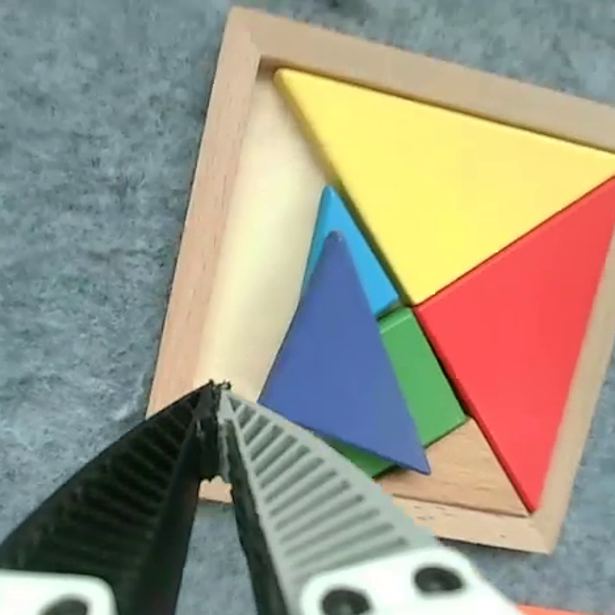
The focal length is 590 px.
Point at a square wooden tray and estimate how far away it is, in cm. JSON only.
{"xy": [206, 224], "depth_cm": 14.8}
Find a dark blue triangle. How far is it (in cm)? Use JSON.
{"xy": [339, 356], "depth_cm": 15.1}
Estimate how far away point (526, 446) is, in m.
0.163
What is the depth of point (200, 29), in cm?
15.0
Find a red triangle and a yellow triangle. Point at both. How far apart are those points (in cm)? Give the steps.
Red triangle: pixel (522, 341), depth ≈ 15.9 cm
Yellow triangle: pixel (444, 183), depth ≈ 15.2 cm
Offset across the image ≈ 4.7 cm
Depth offset = 15.9 - 15.2 = 0.7 cm
Total distance = √(offset across the image² + depth offset²) = √(4.7² + 0.7²) = 4.8 cm
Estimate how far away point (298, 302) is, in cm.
15.5
